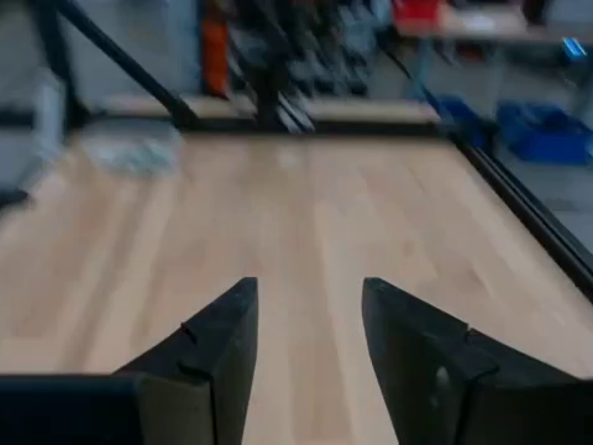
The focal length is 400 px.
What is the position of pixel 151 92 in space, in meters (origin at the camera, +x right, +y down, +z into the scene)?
(-0.246, -0.221, 0.665)

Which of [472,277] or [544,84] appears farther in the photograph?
[544,84]

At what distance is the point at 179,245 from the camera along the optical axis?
48.7 cm

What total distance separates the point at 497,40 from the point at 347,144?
5.470 ft

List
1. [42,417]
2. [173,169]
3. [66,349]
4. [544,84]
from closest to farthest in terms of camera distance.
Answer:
[42,417]
[66,349]
[173,169]
[544,84]

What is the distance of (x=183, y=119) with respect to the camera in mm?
719

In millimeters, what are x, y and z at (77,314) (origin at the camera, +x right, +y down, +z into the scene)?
(-223, 94, 392)

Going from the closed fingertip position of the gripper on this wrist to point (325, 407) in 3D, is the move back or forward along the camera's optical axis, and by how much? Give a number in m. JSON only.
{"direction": "forward", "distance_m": 0.232}

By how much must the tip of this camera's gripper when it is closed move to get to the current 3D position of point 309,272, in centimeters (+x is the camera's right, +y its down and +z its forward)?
(1.1, 3.9, 35.9)

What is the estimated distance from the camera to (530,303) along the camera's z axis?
0.458m

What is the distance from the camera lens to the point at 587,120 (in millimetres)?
2700

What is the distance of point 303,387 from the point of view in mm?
354

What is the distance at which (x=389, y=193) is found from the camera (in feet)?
2.026

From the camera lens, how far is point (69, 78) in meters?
0.664

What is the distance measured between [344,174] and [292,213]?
142 millimetres

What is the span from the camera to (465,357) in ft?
0.214

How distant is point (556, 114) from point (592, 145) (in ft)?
0.857

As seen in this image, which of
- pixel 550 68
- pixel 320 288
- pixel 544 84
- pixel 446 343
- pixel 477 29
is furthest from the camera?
pixel 550 68

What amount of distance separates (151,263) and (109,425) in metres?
0.449

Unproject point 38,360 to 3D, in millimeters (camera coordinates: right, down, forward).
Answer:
(-236, 126, 349)

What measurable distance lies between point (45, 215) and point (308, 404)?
414 mm

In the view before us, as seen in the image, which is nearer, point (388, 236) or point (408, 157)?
point (388, 236)

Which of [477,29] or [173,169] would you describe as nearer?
[173,169]

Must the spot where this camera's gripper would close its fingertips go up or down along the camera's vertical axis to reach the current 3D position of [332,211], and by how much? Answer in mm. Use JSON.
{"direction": "up", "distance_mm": 34}

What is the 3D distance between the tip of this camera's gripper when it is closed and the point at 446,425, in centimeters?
5.0

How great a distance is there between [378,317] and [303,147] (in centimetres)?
64.7

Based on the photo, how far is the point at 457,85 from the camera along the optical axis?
3.095 meters
